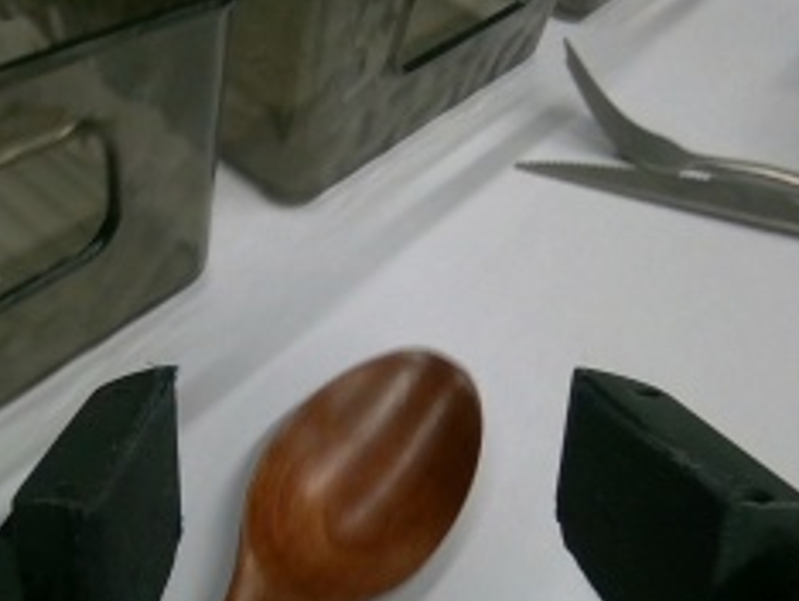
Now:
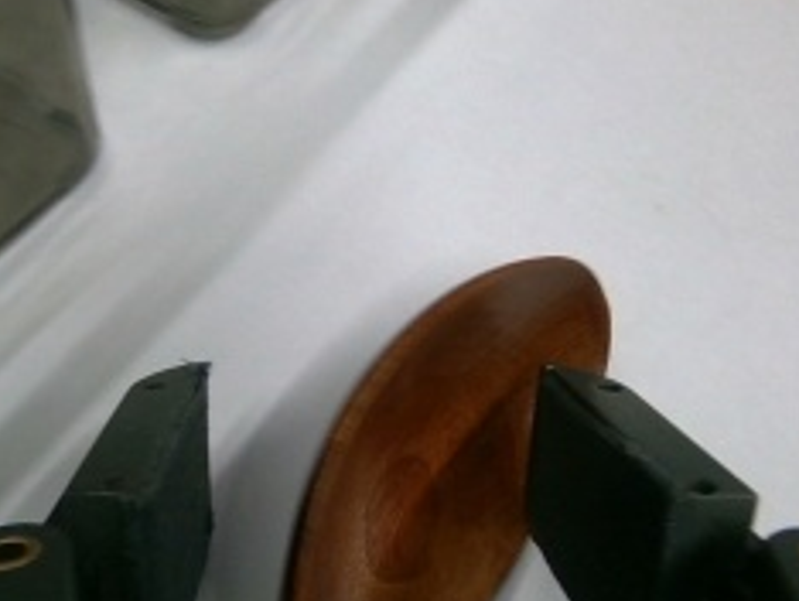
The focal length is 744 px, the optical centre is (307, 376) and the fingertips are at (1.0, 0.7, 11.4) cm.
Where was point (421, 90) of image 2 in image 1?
[427, 257]
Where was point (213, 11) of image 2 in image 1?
[291, 186]
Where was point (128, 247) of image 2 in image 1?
[215, 332]
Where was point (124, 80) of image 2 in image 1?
[226, 225]
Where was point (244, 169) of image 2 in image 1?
[300, 292]
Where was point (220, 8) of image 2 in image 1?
[296, 185]
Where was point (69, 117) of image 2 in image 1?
[189, 246]
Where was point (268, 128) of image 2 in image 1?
[319, 267]
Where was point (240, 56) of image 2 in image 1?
[306, 218]
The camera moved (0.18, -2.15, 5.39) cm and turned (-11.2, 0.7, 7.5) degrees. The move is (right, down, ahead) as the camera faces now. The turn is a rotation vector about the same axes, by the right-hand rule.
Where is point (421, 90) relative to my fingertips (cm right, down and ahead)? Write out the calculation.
In image 1: (427, 257)
Lens distortion: small
With the camera's turn undone = (427, 257) rotated by (11.2, -0.7, -7.5) degrees = (397, 87)
Shift in x = 397 - 421 = -24 px
Pixels from centre = 397 - 307 = 90 px
Depth = (focal length · move right - pixels from centre · move ahead) / shift = (744 · 0.18 - 90 · 5.39) / (-24) = (133.92 - 485.1) / (-24) = -351.18 / (-24) = 14.6 cm
Right of the camera = (x - centre x) · depth / focal length = (421 - 307) · 14.6 / 744 = 2.2 cm
Down from the camera = (y - centre y) · depth / focal length = (90 - 376) · 14.6 / 744 = -5.6 cm
From the fingertips = (right, down, depth) - fingertips = (2.2, -5.6, 14.6) - (1.0, 0.7, 11.4) = (1.2, -6.3, 3.2) cm
Between the fingers? no
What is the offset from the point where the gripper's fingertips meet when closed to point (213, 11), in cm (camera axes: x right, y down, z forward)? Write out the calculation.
In image 1: (291, 186)
Lens distortion: small
With the camera's turn undone = (291, 186) rotated by (11.2, -0.7, -7.5) degrees = (244, 26)
Shift in x = 244 - 213 = 31 px
Pixels from centre = 244 - 307 = -63 px
Depth = (focal length · move right - pixels from centre · move ahead) / shift = (744 · 0.18 - (-63) · 5.39) / 31 = (133.92 - (-339.57)) / 31 = 473.49 / 31 = 15.3 cm
Right of the camera = (x - centre x) · depth / focal length = (213 - 307) · 15.3 / 744 = -1.9 cm
Down from the camera = (y - centre y) · depth / focal length = (11 - 376) · 15.3 / 744 = -7.5 cm
From the fingertips = (right, down, depth) - fingertips = (-1.9, -7.5, 15.3) - (1.0, 0.7, 11.4) = (-2.9, -8.2, 3.9) cm
Between the fingers? no
